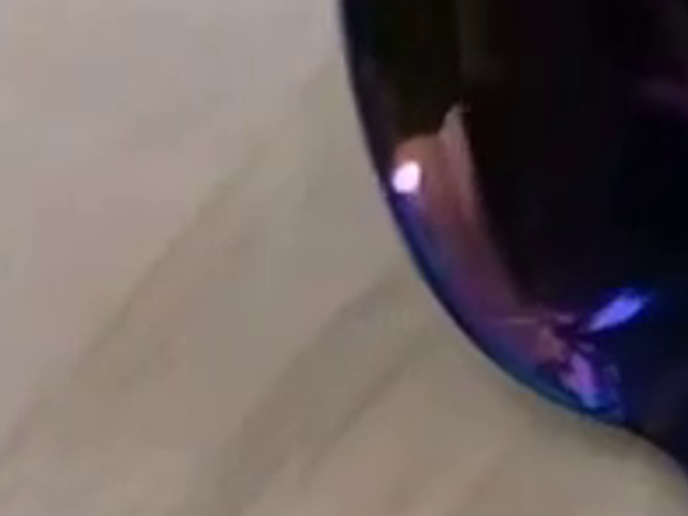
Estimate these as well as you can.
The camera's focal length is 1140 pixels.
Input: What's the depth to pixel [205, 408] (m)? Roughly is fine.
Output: Roughly 0.09 metres
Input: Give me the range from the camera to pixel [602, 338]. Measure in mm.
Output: Roughly 84 millimetres
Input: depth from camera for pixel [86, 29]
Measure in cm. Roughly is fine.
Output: Roughly 9 centimetres
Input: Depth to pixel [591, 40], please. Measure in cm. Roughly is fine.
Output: Roughly 8 centimetres
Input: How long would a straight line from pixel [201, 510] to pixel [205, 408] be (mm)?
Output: Roughly 8 millimetres
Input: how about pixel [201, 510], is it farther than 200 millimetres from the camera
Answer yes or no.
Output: No
